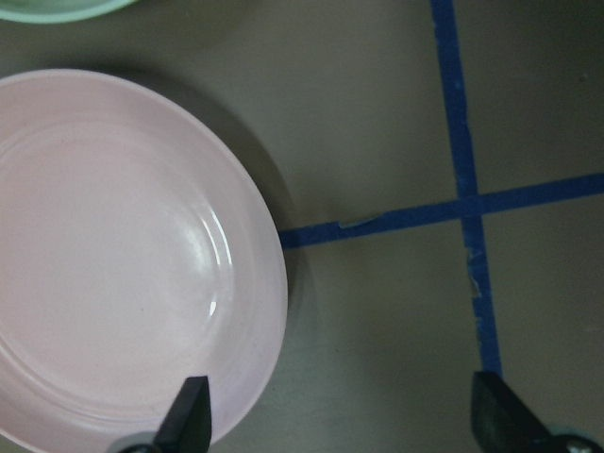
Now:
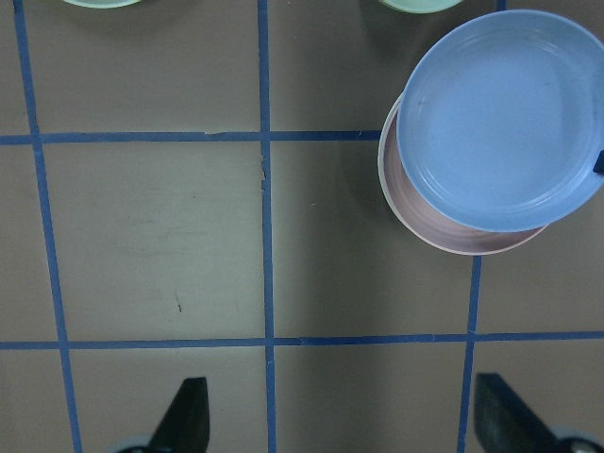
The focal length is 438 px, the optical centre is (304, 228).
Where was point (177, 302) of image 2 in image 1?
out of view
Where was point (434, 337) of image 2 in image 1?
out of view
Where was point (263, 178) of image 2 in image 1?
[477, 295]
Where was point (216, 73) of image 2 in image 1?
[347, 95]
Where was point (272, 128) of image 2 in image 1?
[482, 191]
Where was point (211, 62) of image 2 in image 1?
[334, 75]
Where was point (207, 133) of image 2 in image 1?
[342, 226]
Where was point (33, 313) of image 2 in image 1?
out of view
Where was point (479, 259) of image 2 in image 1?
out of view
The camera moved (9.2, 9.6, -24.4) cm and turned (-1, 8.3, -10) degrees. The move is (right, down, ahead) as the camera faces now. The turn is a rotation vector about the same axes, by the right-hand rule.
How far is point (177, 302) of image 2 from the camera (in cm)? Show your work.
In image 1: out of view, so can't triangulate
Depth by eye ~ 50.6 cm
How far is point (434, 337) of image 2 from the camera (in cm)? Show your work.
In image 1: out of view, so can't triangulate
Depth by eye ~ 52.6 cm
